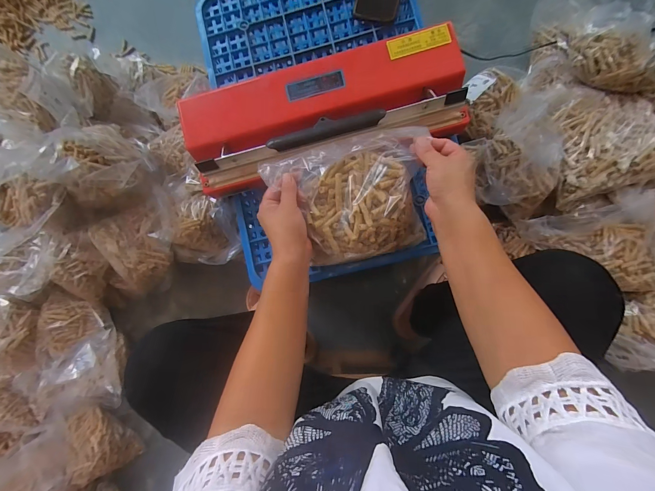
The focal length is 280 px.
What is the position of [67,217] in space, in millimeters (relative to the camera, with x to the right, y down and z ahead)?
(-616, -67, 659)

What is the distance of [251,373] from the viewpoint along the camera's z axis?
1.059 feet

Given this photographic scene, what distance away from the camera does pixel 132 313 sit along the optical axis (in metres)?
0.826

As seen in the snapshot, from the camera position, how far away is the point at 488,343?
301mm

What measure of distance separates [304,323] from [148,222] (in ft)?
1.749

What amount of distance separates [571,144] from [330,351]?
72.3cm

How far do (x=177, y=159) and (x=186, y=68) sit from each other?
1.288 feet

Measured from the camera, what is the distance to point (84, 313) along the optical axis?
2.336ft

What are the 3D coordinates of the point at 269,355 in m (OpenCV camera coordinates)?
(-0.069, 0.131, 0.333)

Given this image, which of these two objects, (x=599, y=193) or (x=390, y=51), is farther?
(x=599, y=193)

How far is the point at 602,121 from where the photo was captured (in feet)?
1.883

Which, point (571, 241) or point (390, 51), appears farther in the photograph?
point (571, 241)

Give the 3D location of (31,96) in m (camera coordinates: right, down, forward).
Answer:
(-0.643, -0.325, 0.607)

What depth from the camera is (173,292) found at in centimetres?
79.2

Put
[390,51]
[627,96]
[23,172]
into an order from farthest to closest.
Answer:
1. [627,96]
2. [23,172]
3. [390,51]

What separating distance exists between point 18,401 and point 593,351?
46.88 inches

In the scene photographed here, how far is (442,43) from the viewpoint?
0.400m

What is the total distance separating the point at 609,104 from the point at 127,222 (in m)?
1.099

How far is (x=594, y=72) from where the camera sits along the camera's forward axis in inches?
22.82

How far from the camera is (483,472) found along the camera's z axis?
214mm

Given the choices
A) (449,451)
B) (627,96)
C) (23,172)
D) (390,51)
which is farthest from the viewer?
(627,96)

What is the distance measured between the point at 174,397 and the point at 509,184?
0.745 metres

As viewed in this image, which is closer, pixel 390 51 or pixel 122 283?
pixel 390 51
